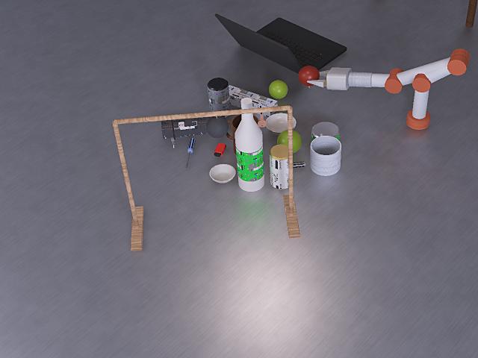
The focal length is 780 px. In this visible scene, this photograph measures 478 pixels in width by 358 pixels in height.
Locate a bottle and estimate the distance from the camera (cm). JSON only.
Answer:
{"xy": [249, 151], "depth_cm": 214.7}

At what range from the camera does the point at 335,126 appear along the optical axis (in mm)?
2389

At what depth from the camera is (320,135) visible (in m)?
2.313

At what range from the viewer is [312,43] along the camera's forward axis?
2761mm

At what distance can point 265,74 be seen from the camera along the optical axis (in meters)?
2.665

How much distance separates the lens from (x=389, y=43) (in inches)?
108.49

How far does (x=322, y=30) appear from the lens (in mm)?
2842

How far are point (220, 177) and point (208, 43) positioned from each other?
2.351 ft

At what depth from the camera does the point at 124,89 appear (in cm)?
264.5

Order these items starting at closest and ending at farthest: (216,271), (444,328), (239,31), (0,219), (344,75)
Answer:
(444,328), (216,271), (0,219), (344,75), (239,31)

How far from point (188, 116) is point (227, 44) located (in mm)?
973

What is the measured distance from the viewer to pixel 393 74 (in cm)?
237.0

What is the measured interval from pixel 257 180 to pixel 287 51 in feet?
1.611

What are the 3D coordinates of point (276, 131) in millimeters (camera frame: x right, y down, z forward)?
(118, -148, 2435)

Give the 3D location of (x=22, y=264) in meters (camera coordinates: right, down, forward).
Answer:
(-0.584, 0.230, 2.099)

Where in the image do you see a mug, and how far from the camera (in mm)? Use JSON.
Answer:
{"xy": [326, 155], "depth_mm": 2230}

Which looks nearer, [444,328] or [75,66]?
[444,328]

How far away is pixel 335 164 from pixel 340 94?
383 mm
